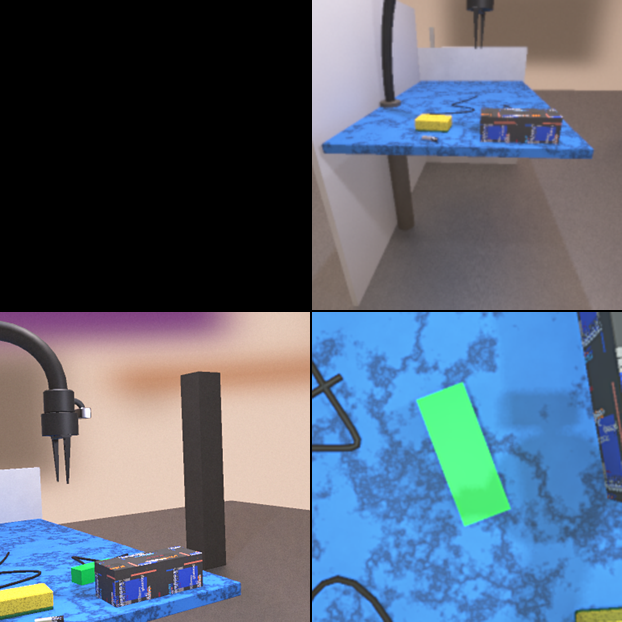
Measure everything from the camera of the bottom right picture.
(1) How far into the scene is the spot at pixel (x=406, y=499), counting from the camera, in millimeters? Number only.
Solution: 371
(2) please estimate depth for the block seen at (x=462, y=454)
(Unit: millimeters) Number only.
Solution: 338
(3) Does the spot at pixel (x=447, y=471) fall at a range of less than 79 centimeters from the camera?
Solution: Yes.
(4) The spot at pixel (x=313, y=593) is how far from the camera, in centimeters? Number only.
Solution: 36.4
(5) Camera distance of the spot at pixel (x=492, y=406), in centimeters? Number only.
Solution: 37.3
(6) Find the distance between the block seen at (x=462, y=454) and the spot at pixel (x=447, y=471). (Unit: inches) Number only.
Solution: 0.7
